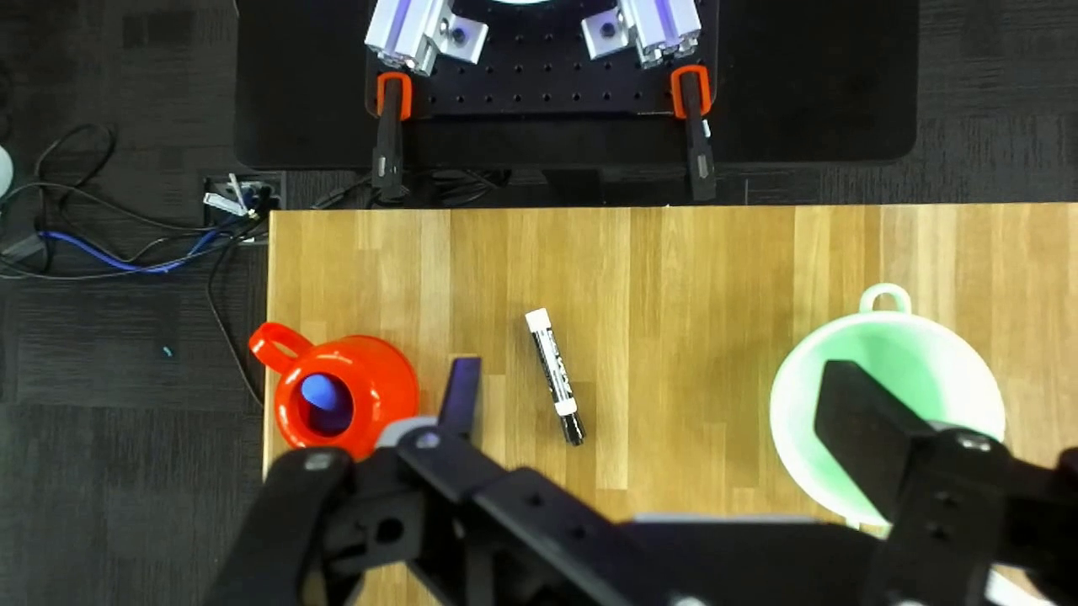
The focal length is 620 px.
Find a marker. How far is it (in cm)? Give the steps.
Position in the image: (536, 316)
Edge pixels: (534, 311), (578, 444)
Apparent span = sqrt((578 - 534)^2 + (444 - 311)^2) = 140 px
Actual span: about 12.0 cm
Depth = focal length * actual span / apparent span = 620 * 12.0 / 140 = 53.1 cm
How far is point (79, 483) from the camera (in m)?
1.473
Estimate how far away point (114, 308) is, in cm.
145.5
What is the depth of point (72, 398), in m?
1.476
